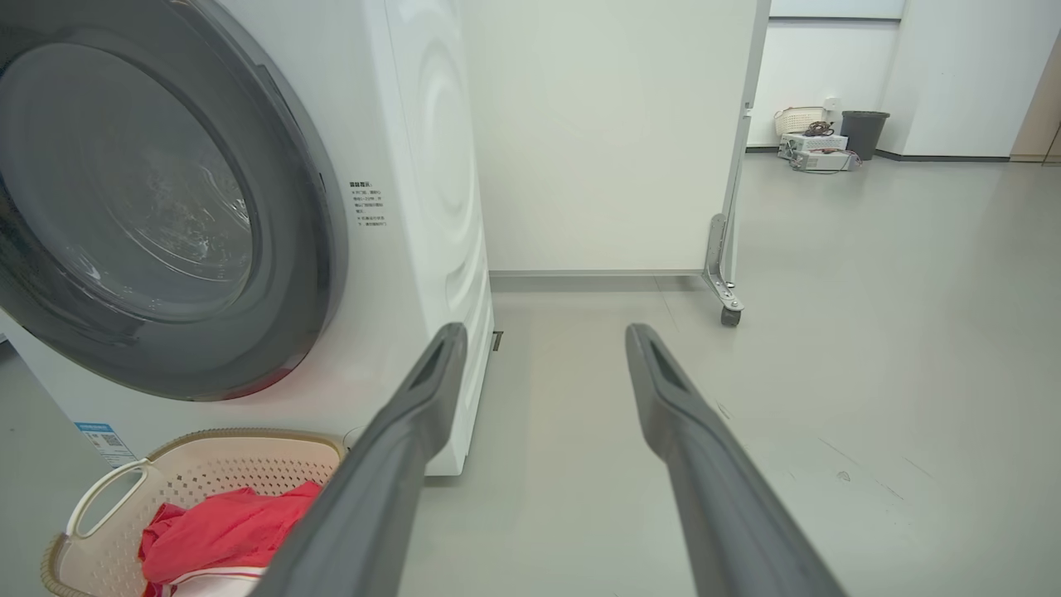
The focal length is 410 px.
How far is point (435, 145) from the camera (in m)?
0.527
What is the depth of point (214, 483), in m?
0.594
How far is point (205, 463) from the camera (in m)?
0.580
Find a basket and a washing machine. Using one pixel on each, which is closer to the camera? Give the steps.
Basket: pixel (793, 118), depth ≈ 291.0 cm
Washing machine: pixel (211, 334), depth ≈ 47.1 cm
Compare the depths: 47.1 < 291.0
Closer: washing machine
